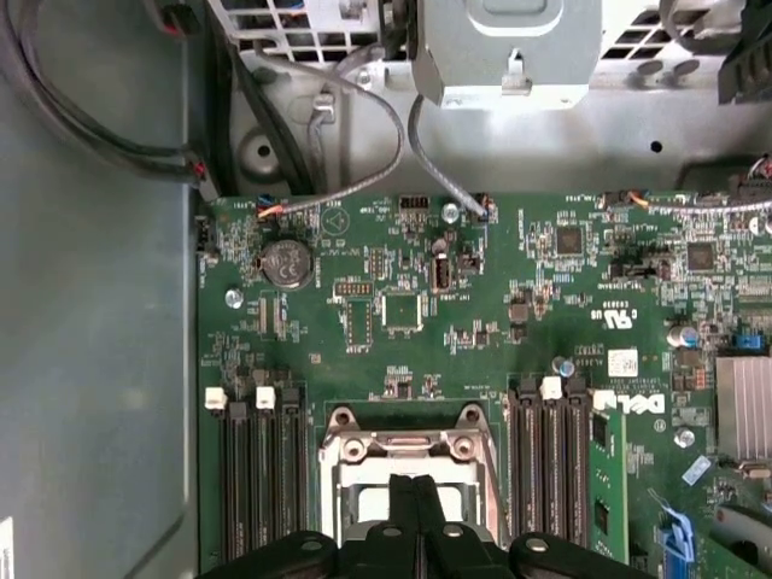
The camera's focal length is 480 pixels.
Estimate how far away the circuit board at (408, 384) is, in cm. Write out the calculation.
Physical size ≈ 22.8 cm
Edges: (198, 384), (720, 384)
Size in the image = 720 − 198 = 522 px
Distance = focal length × physical size ÷ size in the image = 480 × 22.8 ÷ 522 = 21.0 cm
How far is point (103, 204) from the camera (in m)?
0.144
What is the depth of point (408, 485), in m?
0.139
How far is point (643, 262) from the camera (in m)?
0.208
